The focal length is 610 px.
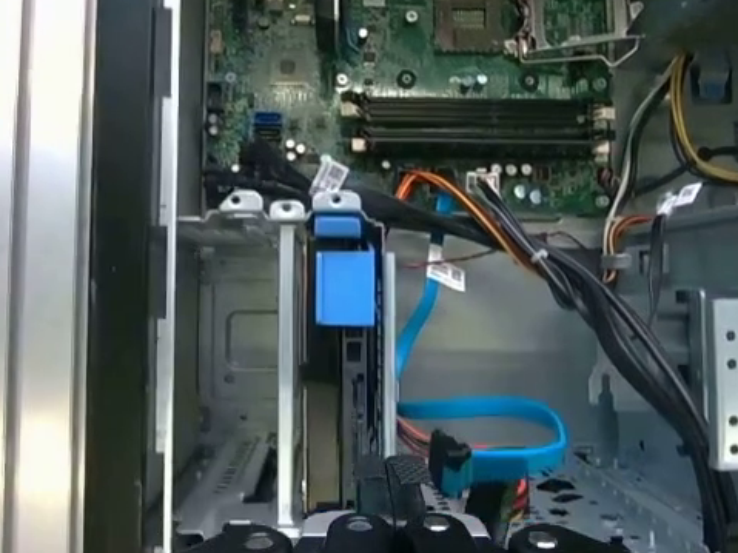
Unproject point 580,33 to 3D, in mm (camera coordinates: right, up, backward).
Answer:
(129, 149, -369)

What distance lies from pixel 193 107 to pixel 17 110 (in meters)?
0.135

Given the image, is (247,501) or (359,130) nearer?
(247,501)

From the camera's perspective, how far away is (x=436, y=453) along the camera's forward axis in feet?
0.577

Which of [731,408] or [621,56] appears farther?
[621,56]

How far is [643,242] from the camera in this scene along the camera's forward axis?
33.1cm

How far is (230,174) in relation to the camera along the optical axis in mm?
316

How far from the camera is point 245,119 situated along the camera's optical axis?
0.357 metres

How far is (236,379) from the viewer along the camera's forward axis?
36.8 cm

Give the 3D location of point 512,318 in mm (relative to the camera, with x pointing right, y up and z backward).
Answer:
(89, -26, -386)

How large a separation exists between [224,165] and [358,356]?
0.589ft

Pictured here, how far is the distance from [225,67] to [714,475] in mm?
320

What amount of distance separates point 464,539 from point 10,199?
1.181 feet

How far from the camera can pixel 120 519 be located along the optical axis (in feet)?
0.646

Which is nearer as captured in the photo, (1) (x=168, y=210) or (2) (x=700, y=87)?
(1) (x=168, y=210)

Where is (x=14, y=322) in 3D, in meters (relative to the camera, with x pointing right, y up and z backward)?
(-0.216, -0.028, -0.364)

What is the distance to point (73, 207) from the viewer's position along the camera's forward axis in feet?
1.207

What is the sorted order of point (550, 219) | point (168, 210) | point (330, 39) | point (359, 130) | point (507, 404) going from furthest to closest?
point (550, 219) > point (359, 130) > point (330, 39) > point (507, 404) > point (168, 210)

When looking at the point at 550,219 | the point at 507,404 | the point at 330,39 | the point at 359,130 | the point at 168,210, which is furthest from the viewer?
the point at 550,219

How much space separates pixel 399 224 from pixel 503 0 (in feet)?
0.553

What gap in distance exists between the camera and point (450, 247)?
0.323 m

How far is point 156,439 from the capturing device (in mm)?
204

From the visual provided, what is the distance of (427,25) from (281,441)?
26.6 cm
